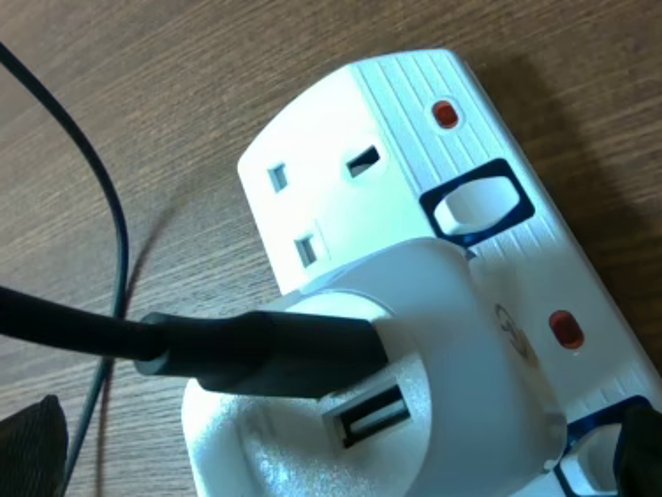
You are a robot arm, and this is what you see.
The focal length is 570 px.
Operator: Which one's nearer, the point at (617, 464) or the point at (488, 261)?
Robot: Going with the point at (617, 464).
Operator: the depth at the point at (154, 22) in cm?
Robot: Its depth is about 23.3 cm.
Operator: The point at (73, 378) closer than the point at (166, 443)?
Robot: No
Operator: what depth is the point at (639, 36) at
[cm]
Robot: Maybe 12.7 cm.
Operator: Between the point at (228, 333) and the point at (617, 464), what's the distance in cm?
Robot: It comes to 7.1 cm.
